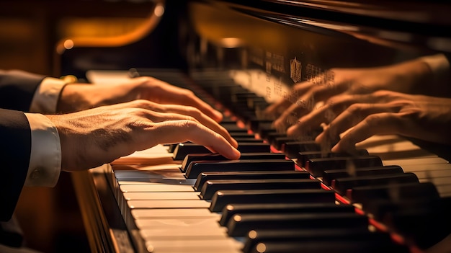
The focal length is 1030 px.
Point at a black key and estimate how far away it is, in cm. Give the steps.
Position in the image: (293, 221)
Opposite edges: (227, 224), (367, 218)
Span in the image = sqrt((367 - 227)^2 + (224 - 218)^2) = 140 px
True span: about 8.9 cm
Distance = focal length * true span / span in the image = 1030 * 8.9 / 140 = 65.5 cm
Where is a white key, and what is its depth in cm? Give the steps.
Position in the image: (172, 213)
Opposite edges: (132, 213), (217, 213)
Span in the image = 217 - 132 = 85 px
True span: about 5.7 cm
Distance = focal length * true span / span in the image = 1030 * 5.7 / 85 = 69.1 cm
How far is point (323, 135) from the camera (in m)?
0.753
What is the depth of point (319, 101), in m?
0.753
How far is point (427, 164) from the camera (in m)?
0.630
